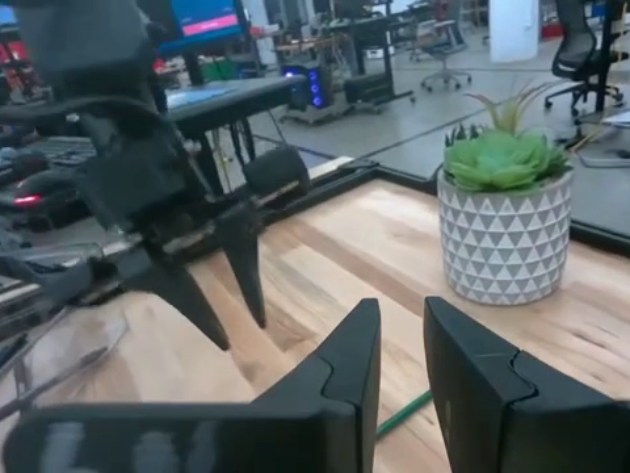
- On which side of the white patterned pot @ <504, 229> does the gripper appear in the picture, right or left?
= left
- In the picture, does the green succulent sit to the left or to the right of the jaws of the gripper?
= right
- In the image, is the white patterned pot @ <504, 229> down or up with respect to the green succulent?
= down
- Moving the gripper 0.21 m ahead, are its fingertips carried past the white patterned pot @ <504, 229>? Write 1 for yes and 0 for no.
= 0
